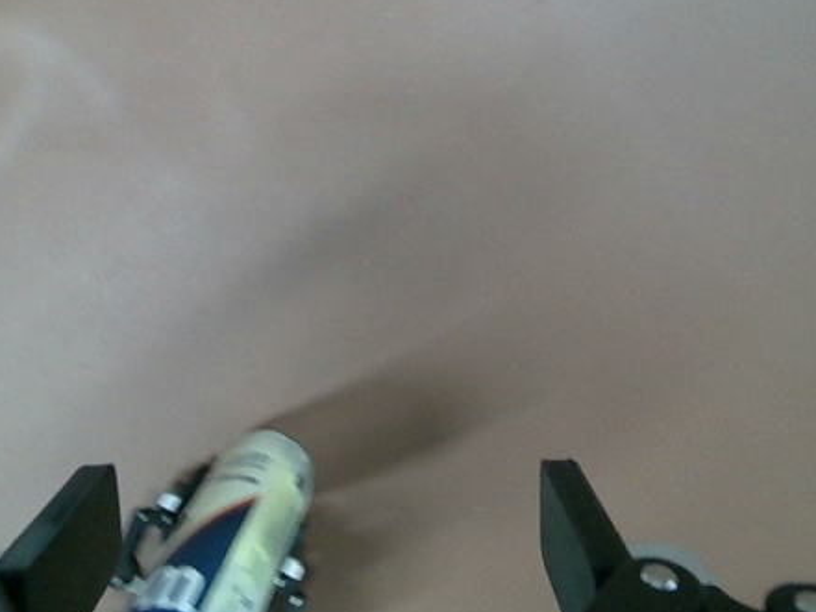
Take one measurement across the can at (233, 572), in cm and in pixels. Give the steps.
Real size ≈ 7.3 cm
Endpoints: (174, 534), (271, 596)
Apparent size = √((271 - 174)² + (596 - 534)²) = 115 px
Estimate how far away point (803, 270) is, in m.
0.479
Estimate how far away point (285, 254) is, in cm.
53.6
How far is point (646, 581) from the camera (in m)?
0.103
